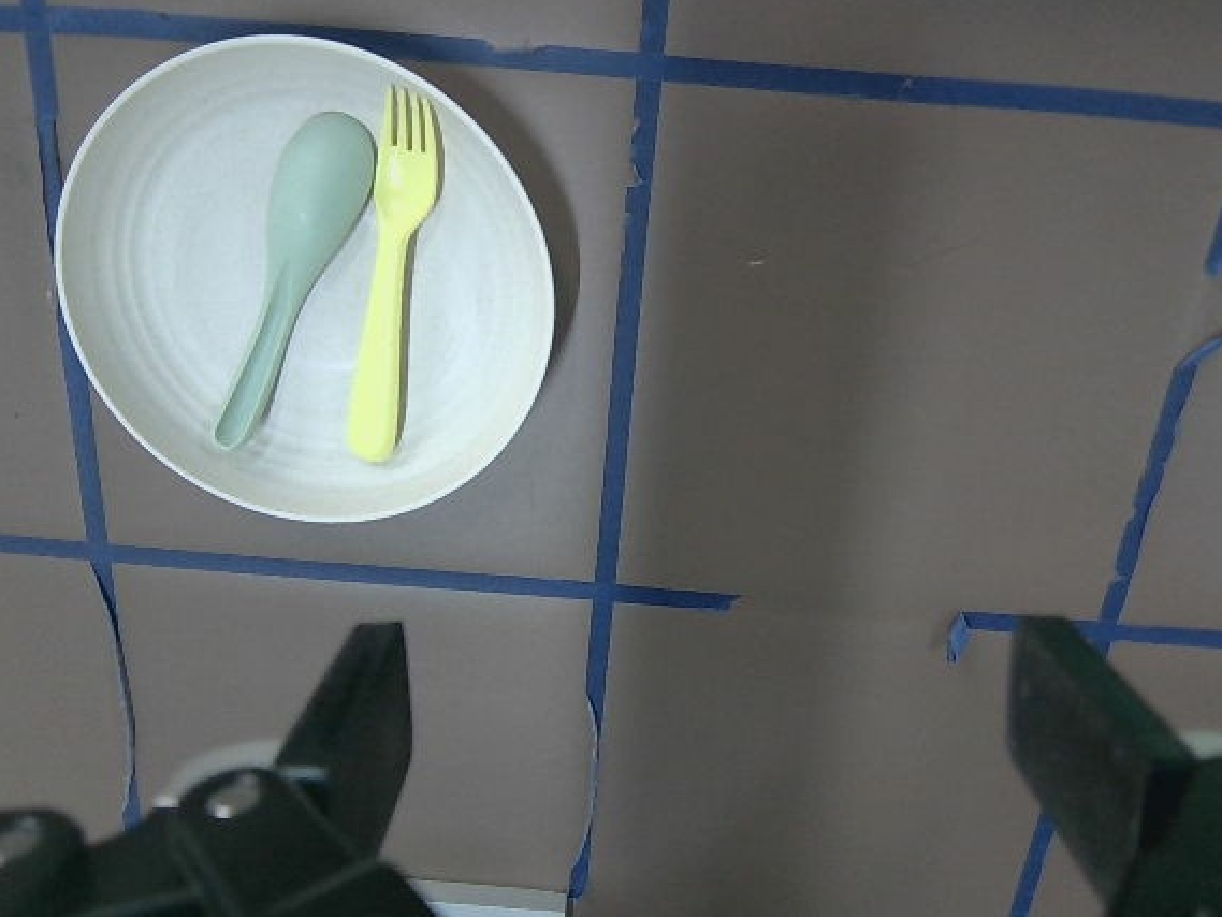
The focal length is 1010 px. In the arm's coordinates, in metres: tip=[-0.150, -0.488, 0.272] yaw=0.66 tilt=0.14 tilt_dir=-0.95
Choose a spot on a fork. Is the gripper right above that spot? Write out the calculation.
Fork: pixel (385, 273)
Where the gripper would land: (678, 265)
Offset right in the image ≈ -0.119 m
Offset up in the image ≈ 0.001 m
Image right, in the arm's axes = (cos(yaw), sin(yaw)) = (cos(0.66), sin(0.66)) = (0.790, 0.613)
Image up, in the arm's axes = (-sin(yaw), cos(yaw)) = (-0.613, 0.790)
Move = offset right × image right + offset up × image up = -0.119 × (0.790, 0.613) + 0.001 × (-0.613, 0.790) = (-0.095, -0.072) m
Target = tip + move = (-0.150, -0.488) + (-0.095, -0.072) = (-0.245, -0.560) m
Length of the move = √((-0.095)² + (-0.072)²) = 0.119 m
Lined up (within 0.02 m)? 0.119 ≥ 0.02, so no
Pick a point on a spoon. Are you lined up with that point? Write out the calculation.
Spoon: pixel (284, 273)
Where the gripper would land: (678, 265)
Offset right in the image ≈ -0.161 m
Offset up in the image ≈ 0.002 m
Image right, in the arm's axes = (cos(yaw), sin(yaw)) = (cos(0.66), sin(0.66)) = (0.790, 0.613)
Image up, in the arm's axes = (-sin(yaw), cos(yaw)) = (-0.613, 0.790)
Move = offset right × image right + offset up × image up = -0.161 × (0.790, 0.613) + 0.002 × (-0.613, 0.790) = (-0.128, -0.097) m
Target = tip + move = (-0.150, -0.488) + (-0.128, -0.097) = (-0.278, -0.585) m
Length of the move = √((-0.128)² + (-0.097)²) = 0.161 m
Lined up (within 0.02 m)? 0.161 ≥ 0.02, so no
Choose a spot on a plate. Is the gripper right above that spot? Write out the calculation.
Plate: pixel (166, 402)
Where the gripper would land: (678, 265)
Offset right in the image ≈ -0.217 m
Offset up in the image ≈ -0.052 m
Image right, in the arm's axes = (cos(yaw), sin(yaw)) = (cos(0.66), sin(0.66)) = (0.790, 0.613)
Image up, in the arm's axes = (-sin(yaw), cos(yaw)) = (-0.613, 0.790)
Move = offset right × image right + offset up × image up = -0.217 × (0.790, 0.613) + (-0.052) × (-0.613, 0.790) = (-0.140, -0.174) m
Target = tip + move = (-0.150, -0.488) + (-0.140, -0.174) = (-0.290, -0.662) m
Length of the move = √((-0.140)² + (-0.174)²) = 0.223 m
Lined up (within 0.02 m)? 0.223 ≥ 0.02, so no
